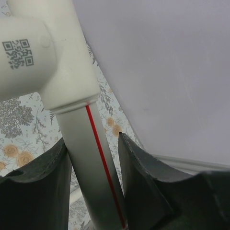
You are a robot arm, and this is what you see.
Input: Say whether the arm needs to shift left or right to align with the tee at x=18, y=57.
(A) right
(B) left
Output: (B) left
